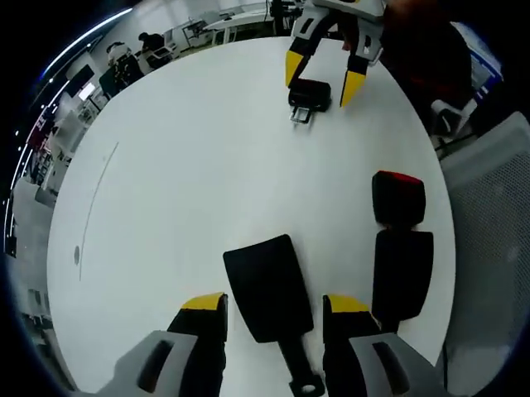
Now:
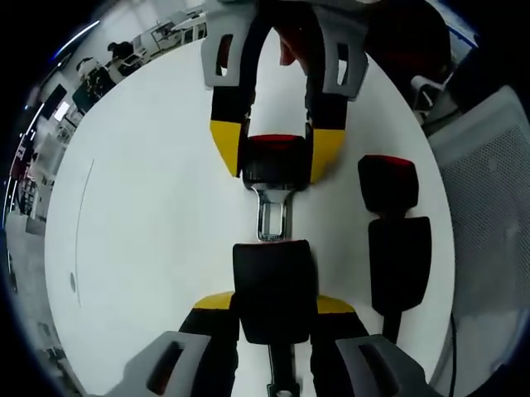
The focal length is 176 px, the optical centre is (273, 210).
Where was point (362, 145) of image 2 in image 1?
[378, 160]
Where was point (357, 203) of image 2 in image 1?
[368, 213]
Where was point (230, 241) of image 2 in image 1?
[248, 235]
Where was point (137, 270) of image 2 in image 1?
[150, 253]
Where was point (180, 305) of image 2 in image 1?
[189, 290]
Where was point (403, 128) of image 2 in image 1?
[418, 148]
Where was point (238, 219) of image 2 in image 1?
[258, 215]
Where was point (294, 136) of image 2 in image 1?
moved
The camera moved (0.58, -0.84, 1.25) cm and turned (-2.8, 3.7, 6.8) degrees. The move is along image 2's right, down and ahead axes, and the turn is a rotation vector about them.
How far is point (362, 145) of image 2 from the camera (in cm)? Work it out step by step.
Match in image 1: (378, 160)
Lens distortion: too large to triangulate
Estimated depth ≈ 15.6 cm
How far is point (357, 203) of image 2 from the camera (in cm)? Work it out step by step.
Match in image 1: (368, 213)
Lens distortion: too large to triangulate
Estimated depth ≈ 14.3 cm
